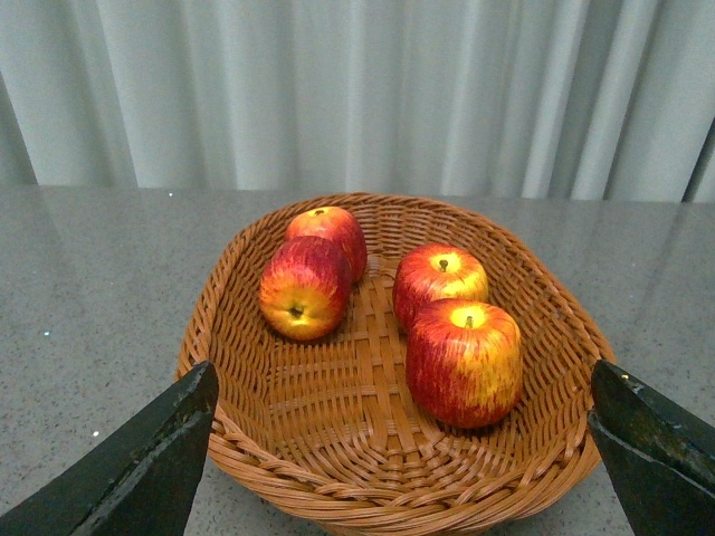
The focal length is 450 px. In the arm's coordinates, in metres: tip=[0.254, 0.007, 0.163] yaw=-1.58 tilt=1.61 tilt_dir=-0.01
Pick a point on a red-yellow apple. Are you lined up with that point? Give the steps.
Red-yellow apple: at (463, 363)
Where the gripper would land if lowered vertically: below the picture
Offset right in the picture ≈ 0.047 m
Offset up in the picture ≈ 0.102 m
Picture right, in the arm's axes = (cos(yaw), sin(yaw)) = (cos(-1.58), sin(-1.58)) = (-0.009, -1.000)
Picture up, in the arm's axes = (-sin(yaw), cos(yaw)) = (1.000, -0.009)
Move = offset right × picture right + offset up × picture up = 0.047 × (-0.009, -1.000) + 0.102 × (1.000, -0.009) = (0.102, -0.048) m
Goal = tip + move = (0.254, 0.007) + (0.102, -0.048) = (0.356, -0.041) m
Length of the move = √(0.102² + (-0.048)²) = 0.113 m
Lined up (within 0.02 m)? 0.113 ≥ 0.02, so no
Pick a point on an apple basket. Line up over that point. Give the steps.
Apple basket: at (321, 430)
Where the gripper would land if lowered vertically: below the picture
Offset right in the picture ≈ -0.027 m
Offset up in the picture ≈ 0.108 m
Picture right, in the arm's axes = (cos(yaw), sin(yaw)) = (cos(-1.58), sin(-1.58)) = (-0.009, -1.000)
Picture up, in the arm's axes = (-sin(yaw), cos(yaw)) = (1.000, -0.009)
Move = offset right × picture right + offset up × picture up = -0.027 × (-0.009, -1.000) + 0.108 × (1.000, -0.009) = (0.108, 0.026) m
Goal = tip + move = (0.254, 0.007) + (0.108, 0.026) = (0.362, 0.033) m
Length of the move = √(0.108² + 0.026²) = 0.111 m
Already lined up (within 0.02 m)? 0.111 ≥ 0.02, so no
